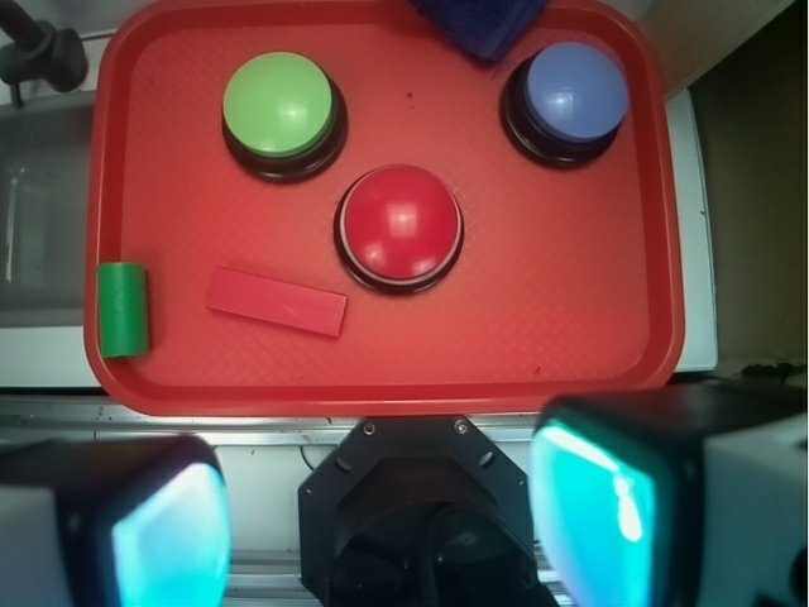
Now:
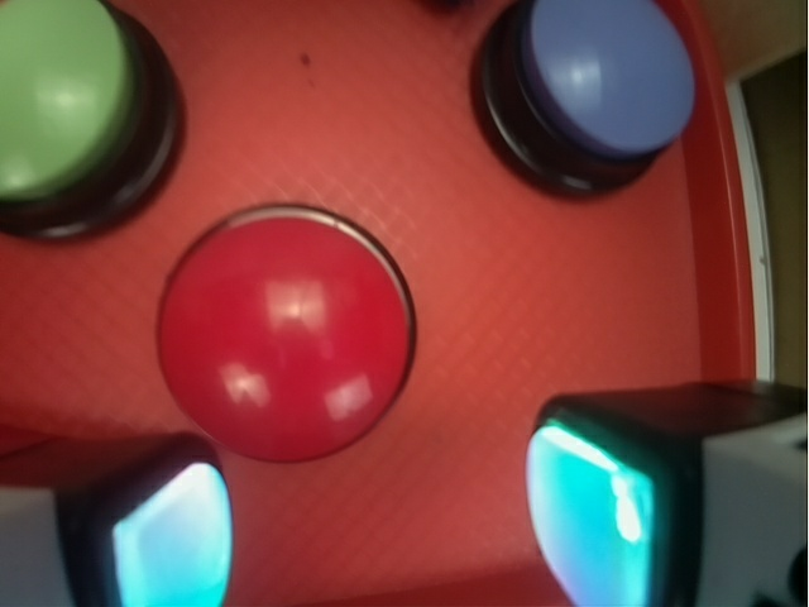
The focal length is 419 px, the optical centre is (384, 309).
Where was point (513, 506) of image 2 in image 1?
[518, 342]
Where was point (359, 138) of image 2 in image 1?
[436, 135]
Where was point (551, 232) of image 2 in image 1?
[544, 187]
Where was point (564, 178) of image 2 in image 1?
[549, 155]
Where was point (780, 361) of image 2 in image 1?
[718, 279]
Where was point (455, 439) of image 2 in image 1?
[484, 298]
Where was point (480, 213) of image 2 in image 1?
[502, 175]
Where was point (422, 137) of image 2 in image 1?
[470, 134]
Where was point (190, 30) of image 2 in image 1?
[352, 80]
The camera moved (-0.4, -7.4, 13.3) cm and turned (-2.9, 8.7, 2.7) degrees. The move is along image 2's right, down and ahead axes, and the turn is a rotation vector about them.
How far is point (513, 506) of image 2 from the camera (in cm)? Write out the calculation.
In image 1: (518, 342)
Lens distortion: small
Corrected for the turn = (518, 342) rotated by (2.9, -8.7, -2.7) degrees = (451, 315)
Disparity in y = 315 − 506 = -191 px
Pixels from centre = 315 − 309 = 6 px
Depth = (focal length × move down − pixels from centre × move ahead) / disparity = (419 × (-7.4) − 6 × 13.3) / (-191) = (-3100.6 − 79.8) / (-191) = -3180.4 / (-191) = 16.7 cm
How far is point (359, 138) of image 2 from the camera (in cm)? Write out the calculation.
In image 1: (436, 135)
Lens distortion: small
Corrected for the turn = (436, 135) rotated by (2.9, -8.7, -2.7) degrees = (364, 110)
Disparity in y = 110 − 138 = -28 px
Pixels from centre = 110 − 309 = -199 px
Depth = (focal length × move down − pixels from centre × move ahead) / disparity = (419 × (-7.4) − (-199) × 13.3) / (-28) = (-3100.6 − (-2646.7)) / (-28) = -453.9 / (-28) = 16.2 cm
